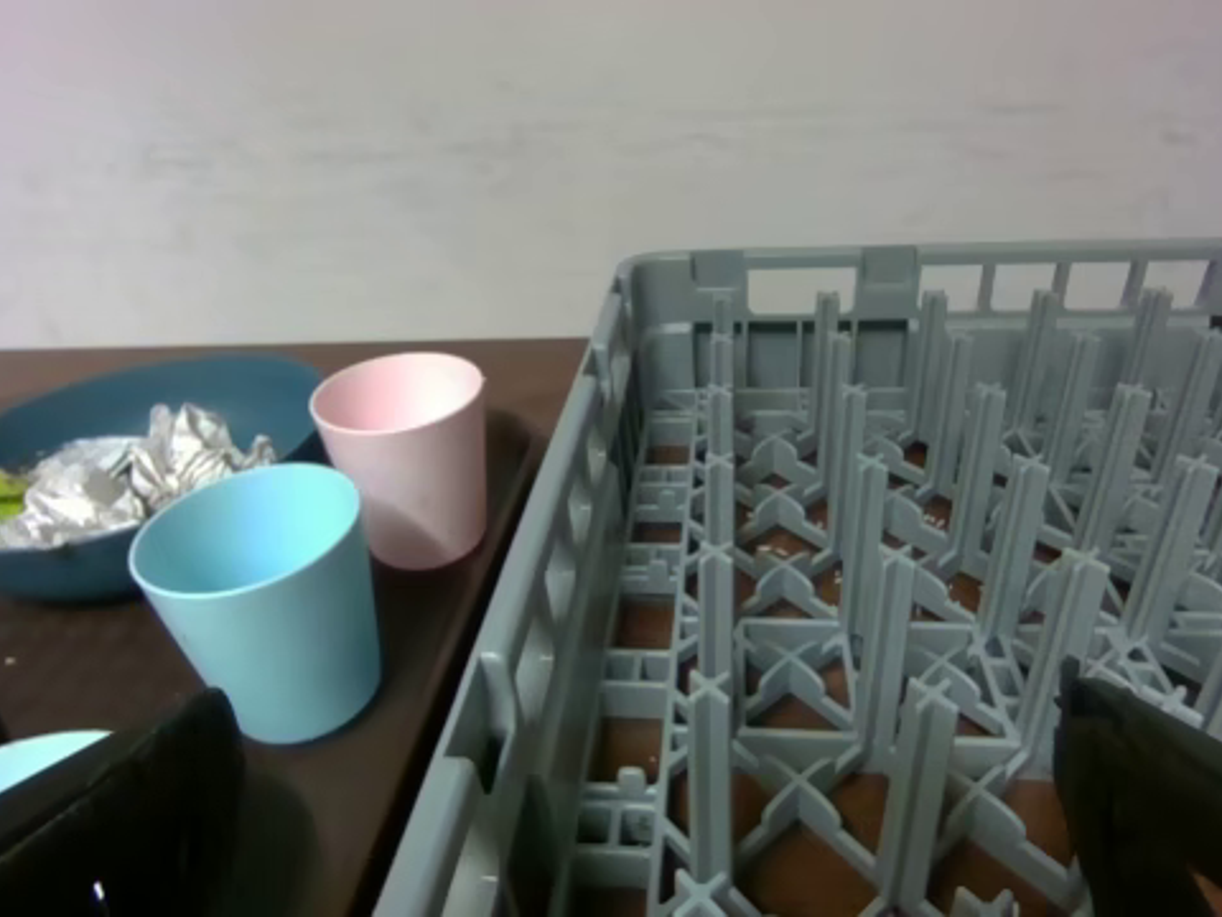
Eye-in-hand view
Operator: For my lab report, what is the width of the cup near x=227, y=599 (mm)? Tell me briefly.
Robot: Roughly 67 mm.
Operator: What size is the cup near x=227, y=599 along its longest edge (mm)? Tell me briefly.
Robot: Approximately 99 mm.
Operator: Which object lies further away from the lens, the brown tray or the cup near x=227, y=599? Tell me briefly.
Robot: That would be the brown tray.
